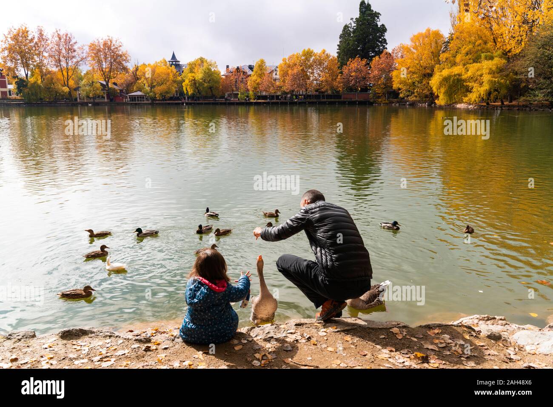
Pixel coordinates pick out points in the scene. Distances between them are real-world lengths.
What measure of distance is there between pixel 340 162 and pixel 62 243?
573 inches

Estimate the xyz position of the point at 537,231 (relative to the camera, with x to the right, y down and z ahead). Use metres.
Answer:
(7.21, 0.77, 10.98)

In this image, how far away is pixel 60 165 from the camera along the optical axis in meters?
20.9

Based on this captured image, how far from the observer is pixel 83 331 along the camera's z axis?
5.75 m

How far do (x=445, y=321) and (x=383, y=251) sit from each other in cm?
310

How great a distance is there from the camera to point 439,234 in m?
11.0

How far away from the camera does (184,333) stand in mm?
5105

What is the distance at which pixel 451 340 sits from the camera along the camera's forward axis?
17.2 ft

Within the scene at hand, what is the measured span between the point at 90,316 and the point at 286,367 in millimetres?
4445

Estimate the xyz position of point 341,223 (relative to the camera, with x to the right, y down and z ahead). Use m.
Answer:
(0.89, 0.27, 5.39)

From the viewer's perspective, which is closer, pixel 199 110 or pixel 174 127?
pixel 174 127

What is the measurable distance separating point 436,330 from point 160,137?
99.6 feet

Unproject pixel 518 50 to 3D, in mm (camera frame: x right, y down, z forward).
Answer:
(33683, -21270, 55250)

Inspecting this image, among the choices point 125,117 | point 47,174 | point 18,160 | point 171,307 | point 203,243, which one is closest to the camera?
point 171,307

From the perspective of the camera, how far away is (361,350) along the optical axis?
5000 millimetres

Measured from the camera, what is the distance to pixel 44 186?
1634cm

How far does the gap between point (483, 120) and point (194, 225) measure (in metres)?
40.1

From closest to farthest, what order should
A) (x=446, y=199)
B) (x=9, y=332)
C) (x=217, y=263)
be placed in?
1. (x=217, y=263)
2. (x=9, y=332)
3. (x=446, y=199)

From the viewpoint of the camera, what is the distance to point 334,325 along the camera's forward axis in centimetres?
566

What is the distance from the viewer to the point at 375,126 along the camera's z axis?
39438 mm

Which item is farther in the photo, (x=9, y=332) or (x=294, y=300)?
(x=294, y=300)

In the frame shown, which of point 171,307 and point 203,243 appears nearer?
point 171,307
